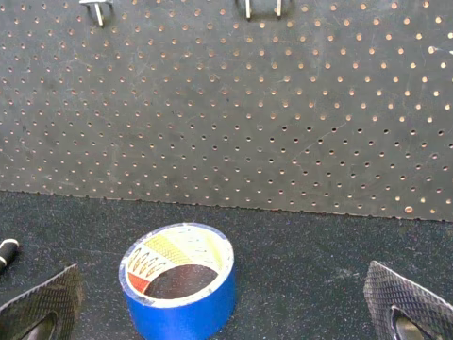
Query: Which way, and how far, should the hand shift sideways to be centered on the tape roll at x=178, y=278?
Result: left: 4.6 centimeters
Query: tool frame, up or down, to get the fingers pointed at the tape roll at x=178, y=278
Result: down
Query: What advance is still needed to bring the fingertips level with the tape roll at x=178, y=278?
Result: 13.8 centimeters
